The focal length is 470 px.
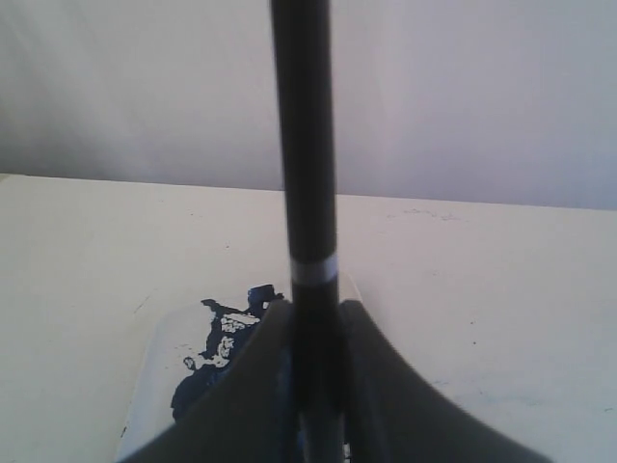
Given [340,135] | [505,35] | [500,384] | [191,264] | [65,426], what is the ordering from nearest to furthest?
[500,384]
[65,426]
[505,35]
[191,264]
[340,135]

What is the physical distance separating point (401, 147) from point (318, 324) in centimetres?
60.5

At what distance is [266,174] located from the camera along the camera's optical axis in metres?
0.834

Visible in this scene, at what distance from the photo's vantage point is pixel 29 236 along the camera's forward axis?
2.782ft

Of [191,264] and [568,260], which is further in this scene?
[191,264]

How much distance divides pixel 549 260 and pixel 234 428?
496 millimetres

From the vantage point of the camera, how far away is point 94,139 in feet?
3.292

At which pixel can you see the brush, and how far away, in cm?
(304, 145), 8.1 cm

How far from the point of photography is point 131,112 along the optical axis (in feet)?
2.932

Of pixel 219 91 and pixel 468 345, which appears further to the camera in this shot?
pixel 219 91

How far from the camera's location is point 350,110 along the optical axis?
2.214ft

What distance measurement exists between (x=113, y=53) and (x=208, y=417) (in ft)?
2.813

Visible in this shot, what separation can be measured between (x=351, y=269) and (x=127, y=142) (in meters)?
0.610

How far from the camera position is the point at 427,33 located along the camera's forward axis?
22.08 inches

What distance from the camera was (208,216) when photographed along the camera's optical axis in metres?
0.746

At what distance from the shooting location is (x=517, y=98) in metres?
0.564

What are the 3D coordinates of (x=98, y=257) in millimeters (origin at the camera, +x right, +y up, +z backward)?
(-318, -70, -728)

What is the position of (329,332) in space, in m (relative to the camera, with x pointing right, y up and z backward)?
(0.004, -0.025, -0.097)
